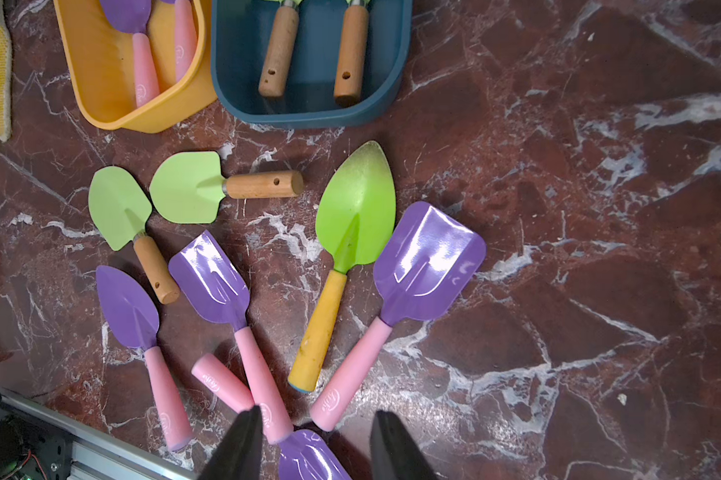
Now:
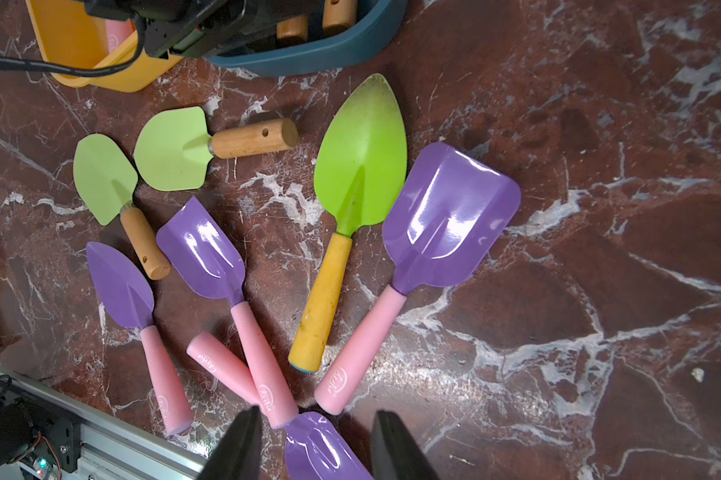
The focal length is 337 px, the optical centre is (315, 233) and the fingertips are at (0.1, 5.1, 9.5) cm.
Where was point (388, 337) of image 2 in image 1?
[375, 363]
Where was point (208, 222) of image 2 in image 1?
[218, 254]
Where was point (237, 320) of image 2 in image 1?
[240, 344]
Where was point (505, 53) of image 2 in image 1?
[475, 133]
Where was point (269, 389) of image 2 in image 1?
[268, 407]
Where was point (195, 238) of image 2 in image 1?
[204, 268]
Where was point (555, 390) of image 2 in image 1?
[513, 411]
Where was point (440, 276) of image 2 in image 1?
[421, 311]
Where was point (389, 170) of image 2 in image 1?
[380, 219]
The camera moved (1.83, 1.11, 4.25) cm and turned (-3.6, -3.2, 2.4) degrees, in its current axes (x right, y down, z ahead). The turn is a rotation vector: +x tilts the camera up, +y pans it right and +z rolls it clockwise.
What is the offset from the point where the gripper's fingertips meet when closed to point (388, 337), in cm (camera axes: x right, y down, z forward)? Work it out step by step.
Match in image 1: (375, 363)
Lens distortion: small
Corrected for the turn = (375, 363) rotated by (3.6, 3.2, -2.4) degrees = (398, 338)
Parallax in x = 398 - 388 = 10 px
Pixels from centre = 398 - 315 = 83 px
Depth = (focal length * move right - pixels from centre * move ahead) / parallax = (337 * 1.83 - 83 * 4.25) / 10 = (616.71 - 352.75) / 10 = 263.96 / 10 = 26.4 cm
Right of the camera: about 5.7 cm
Down from the camera: about 7.7 cm
From the fingertips = (right, down, depth) - fingertips = (5.7, 7.7, 26.4) - (0.1, 5.1, 9.5) = (5.6, 2.6, 16.9) cm
Between the fingers? no
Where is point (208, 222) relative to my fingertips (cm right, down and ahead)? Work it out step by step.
Match in image 1: (218, 254)
Lens distortion: small
Corrected for the turn = (218, 254) rotated by (3.6, 3.2, -2.4) degrees = (239, 236)
Parallax in x = 239 - 208 = 31 px
Pixels from centre = 239 - 315 = -76 px
Depth = (focal length * move right - pixels from centre * move ahead) / parallax = (337 * 1.83 - (-76) * 4.25) / 31 = (616.71 - (-323)) / 31 = 939.71 / 31 = 30.3 cm
Right of the camera = (x - centre x) * depth / focal length = (208 - 315) * 30.3 / 337 = -9.6 cm
Down from the camera = (y - centre y) * depth / focal length = (222 - 233) * 30.3 / 337 = -1.0 cm
From the fingertips = (right, down, depth) - fingertips = (-9.6, -1.0, 30.3) - (0.1, 5.1, 9.5) = (-9.7, -6.1, 20.8) cm
Between the fingers? no
